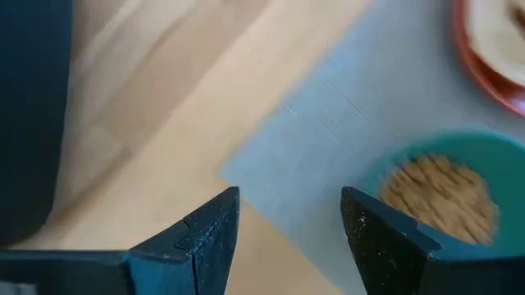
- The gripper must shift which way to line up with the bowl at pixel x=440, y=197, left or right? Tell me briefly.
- Pretty sure it's right.
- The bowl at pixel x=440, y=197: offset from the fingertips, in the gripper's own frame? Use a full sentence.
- The gripper should go 0.126 meters right, 0.049 meters down and 0.085 meters forward.
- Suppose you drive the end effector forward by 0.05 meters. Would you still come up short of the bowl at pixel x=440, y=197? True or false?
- True
